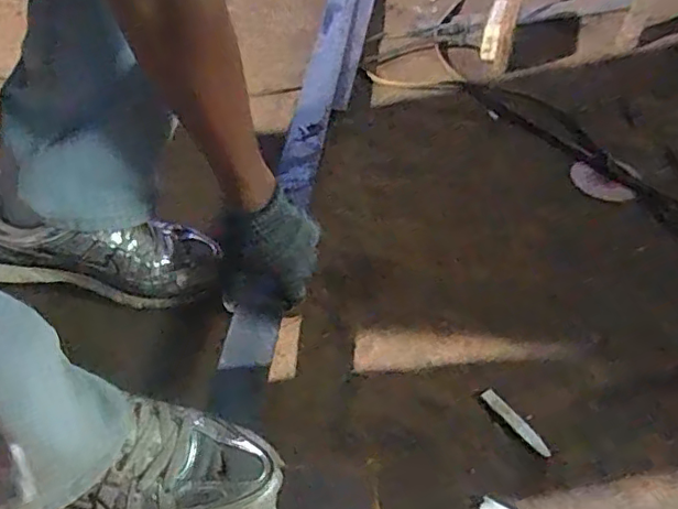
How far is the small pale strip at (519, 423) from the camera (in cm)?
56.6
